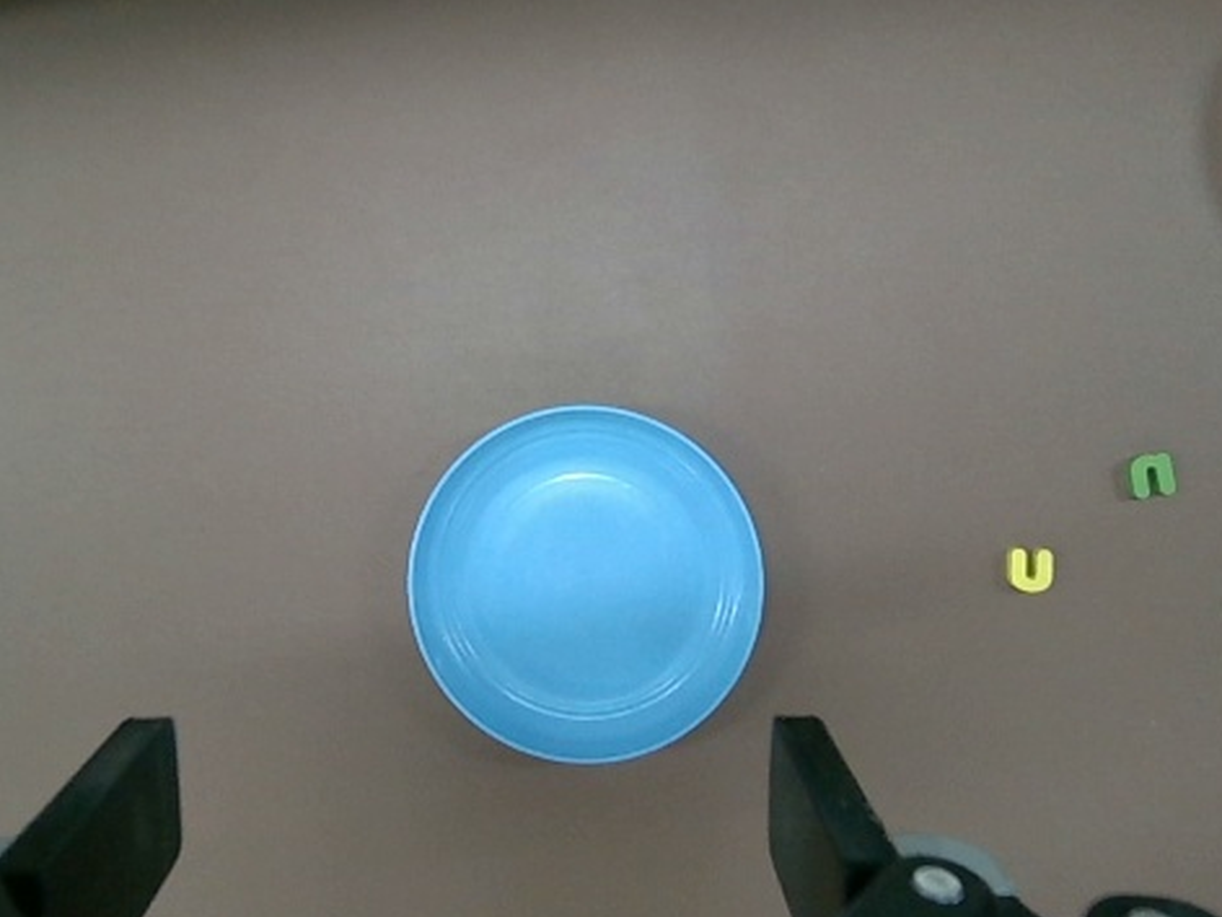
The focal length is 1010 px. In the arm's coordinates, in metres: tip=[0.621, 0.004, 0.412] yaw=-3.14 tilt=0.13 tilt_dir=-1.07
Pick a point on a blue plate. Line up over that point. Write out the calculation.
Blue plate: at (588, 566)
Spot straight below the gripper: (572, 486)
Gap right in the image: about 0.009 m
Gap up in the image: about -0.046 m
Image right, in the arm's axes = (cos(yaw), sin(yaw)) = (cos(-3.14), sin(-3.14)) = (-1.000, -0.002)
Image up, in the arm's axes = (-sin(yaw), cos(yaw)) = (0.002, -1.000)
Move = gap right * image right + gap up * image up = 0.009 * (-1.000, -0.002) + (-0.046) * (0.002, -1.000) = (-0.009, 0.046) m
Goal = tip + move = (0.621, 0.004) + (-0.009, 0.046) = (0.612, 0.050) m
Distance to move = sqrt((-0.009)^2 + 0.046^2) = 0.047 m
Lined up already (within 0.02 m)? 0.047 >= 0.02, so no
